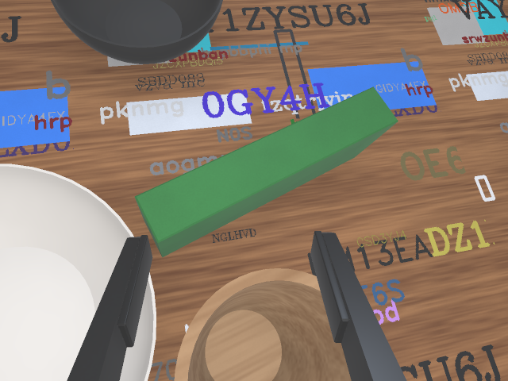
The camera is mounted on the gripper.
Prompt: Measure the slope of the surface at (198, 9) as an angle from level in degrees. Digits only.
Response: 48

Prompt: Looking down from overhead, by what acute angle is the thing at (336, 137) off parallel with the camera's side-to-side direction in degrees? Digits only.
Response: 30

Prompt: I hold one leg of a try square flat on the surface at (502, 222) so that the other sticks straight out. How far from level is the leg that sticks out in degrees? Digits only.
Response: 90

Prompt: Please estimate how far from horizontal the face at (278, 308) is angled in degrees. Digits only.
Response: 80

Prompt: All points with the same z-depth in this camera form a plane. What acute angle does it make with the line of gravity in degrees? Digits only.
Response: 68

